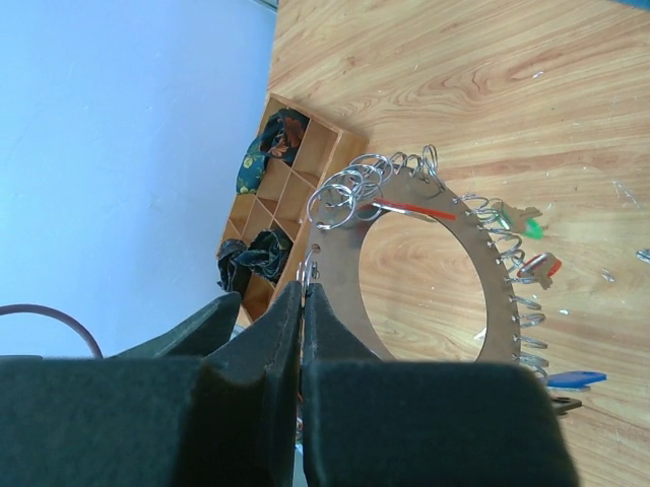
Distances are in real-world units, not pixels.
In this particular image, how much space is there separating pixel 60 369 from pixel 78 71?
0.839 metres

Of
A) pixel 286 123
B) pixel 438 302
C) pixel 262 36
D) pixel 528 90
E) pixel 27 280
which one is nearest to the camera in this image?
pixel 528 90

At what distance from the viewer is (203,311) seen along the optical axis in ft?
0.662

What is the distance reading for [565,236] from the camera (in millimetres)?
328

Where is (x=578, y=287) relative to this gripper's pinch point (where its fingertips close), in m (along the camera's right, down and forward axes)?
(0.213, 0.018, 0.166)

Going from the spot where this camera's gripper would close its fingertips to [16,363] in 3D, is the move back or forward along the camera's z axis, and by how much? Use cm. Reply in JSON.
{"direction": "back", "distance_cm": 11.6}

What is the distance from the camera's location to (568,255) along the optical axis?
32.4cm

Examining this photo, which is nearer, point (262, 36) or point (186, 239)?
point (186, 239)

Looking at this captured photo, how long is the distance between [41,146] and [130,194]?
15.9 cm

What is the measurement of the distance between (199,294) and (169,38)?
0.523 metres

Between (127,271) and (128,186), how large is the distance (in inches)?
6.43

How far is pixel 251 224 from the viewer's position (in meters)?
0.718

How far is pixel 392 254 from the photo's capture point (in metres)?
0.485

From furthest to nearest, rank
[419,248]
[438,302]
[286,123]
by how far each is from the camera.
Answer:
[286,123]
[419,248]
[438,302]

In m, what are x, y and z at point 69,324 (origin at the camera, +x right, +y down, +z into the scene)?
(-0.454, 0.150, 0.704)

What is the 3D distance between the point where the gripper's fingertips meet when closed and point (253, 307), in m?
0.555

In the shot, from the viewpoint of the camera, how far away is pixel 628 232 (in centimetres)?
29.3

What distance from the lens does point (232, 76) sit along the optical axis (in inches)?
33.66

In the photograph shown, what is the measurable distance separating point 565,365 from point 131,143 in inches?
30.09

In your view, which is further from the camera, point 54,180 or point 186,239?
point 186,239

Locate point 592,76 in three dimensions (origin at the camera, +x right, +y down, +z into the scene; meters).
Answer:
(0.226, -0.138, 0.327)

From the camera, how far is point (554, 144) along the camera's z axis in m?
0.346

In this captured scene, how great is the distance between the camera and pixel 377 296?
1.628 feet

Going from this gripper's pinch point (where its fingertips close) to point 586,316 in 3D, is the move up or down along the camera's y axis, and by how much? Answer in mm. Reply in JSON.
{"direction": "down", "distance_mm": 40}

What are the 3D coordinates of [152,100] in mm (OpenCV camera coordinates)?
(-331, -274, 768)

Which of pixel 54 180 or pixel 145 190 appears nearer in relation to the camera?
pixel 54 180

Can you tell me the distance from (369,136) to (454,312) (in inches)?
10.76
